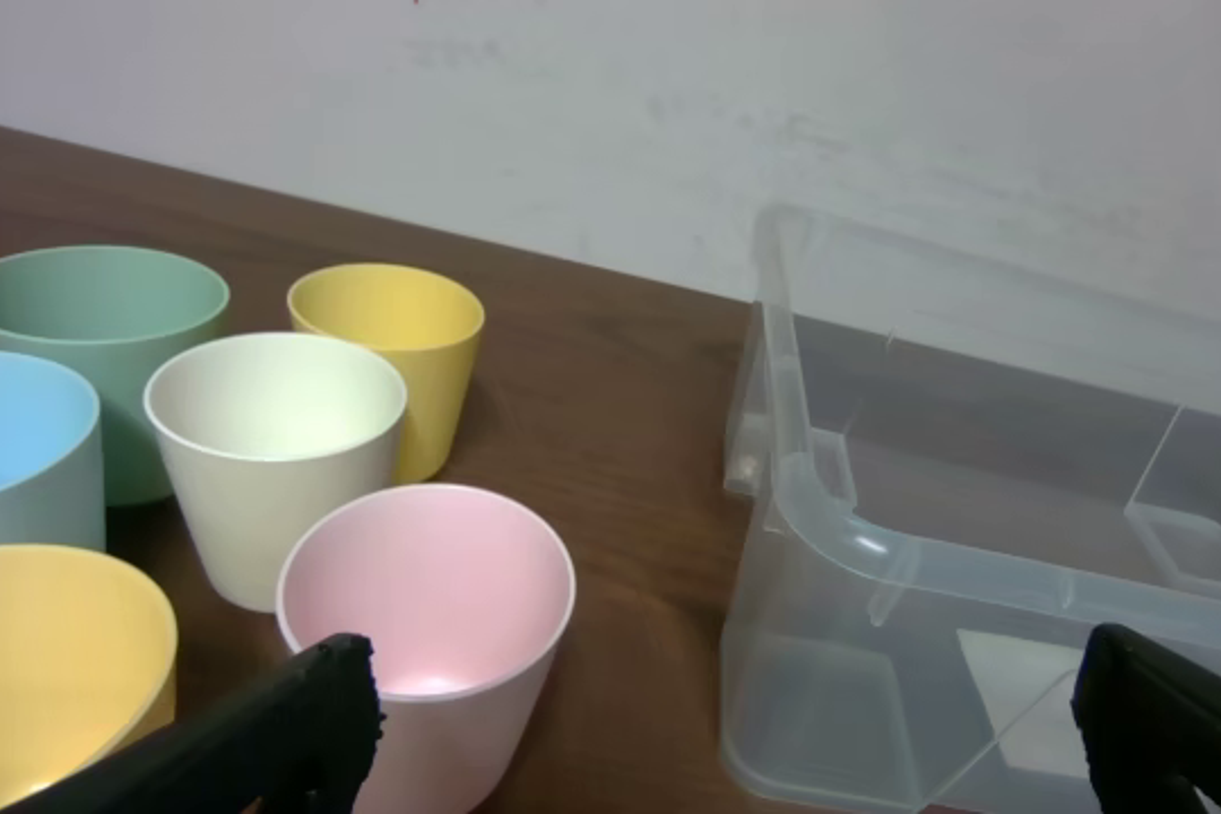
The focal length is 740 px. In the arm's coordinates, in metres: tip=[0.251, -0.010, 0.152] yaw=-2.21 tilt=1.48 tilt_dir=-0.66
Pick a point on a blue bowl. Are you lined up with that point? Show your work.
Blue bowl: pixel (41, 403)
Going straight down, the gripper lands: below the picture
Gap right in the picture ≈ -0.194 m
Gap up in the picture ≈ 0.134 m
Picture right, in the arm's axes = (cos(yaw), sin(yaw)) = (cos(-2.21), sin(-2.21)) = (-0.597, -0.803)
Picture up, in the arm's axes = (-sin(yaw), cos(yaw)) = (0.803, -0.597)
Move = gap right · picture right + gap up · picture up = -0.194 · (-0.597, -0.803) + 0.134 · (0.803, -0.597) = (0.223, 0.076) m
Target = tip + move = (0.251, -0.010) + (0.223, 0.076) = (0.474, 0.066) m
Length of the move = √(0.223² + 0.076²) = 0.236 m
Lined up (within 0.02 m)? 0.236 ≥ 0.02, so no
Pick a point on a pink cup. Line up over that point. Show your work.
Pink cup: pixel (428, 568)
Going straight down, the gripper lands: below the picture
Gap right in the picture ≈ -0.064 m
Gap up in the picture ≈ 0.112 m
Picture right, in the arm's axes = (cos(yaw), sin(yaw)) = (cos(-2.21), sin(-2.21)) = (-0.597, -0.803)
Picture up, in the arm's axes = (-sin(yaw), cos(yaw)) = (0.803, -0.597)
Move = gap right · picture right + gap up · picture up = -0.064 · (-0.597, -0.803) + 0.112 · (0.803, -0.597) = (0.128, -0.015) m
Target = tip + move = (0.251, -0.010) + (0.128, -0.015) = (0.379, -0.025) m
Length of the move = √(0.128² + (-0.015)²) = 0.129 m
Lined up before the move (within 0.02 m)? 0.129 ≥ 0.02, so no
